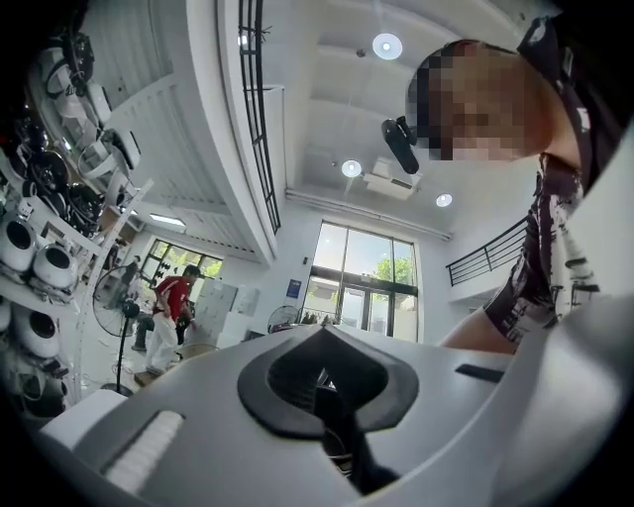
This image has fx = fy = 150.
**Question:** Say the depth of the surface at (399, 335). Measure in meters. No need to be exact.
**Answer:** 3.8m.

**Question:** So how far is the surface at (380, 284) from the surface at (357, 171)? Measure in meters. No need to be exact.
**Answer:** 3.4m.

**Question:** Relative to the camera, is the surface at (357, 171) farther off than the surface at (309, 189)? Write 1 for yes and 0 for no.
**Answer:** 0

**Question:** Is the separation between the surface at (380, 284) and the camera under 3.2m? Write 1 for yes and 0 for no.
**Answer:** 0

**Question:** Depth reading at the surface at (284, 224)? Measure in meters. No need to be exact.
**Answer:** 4.6m.

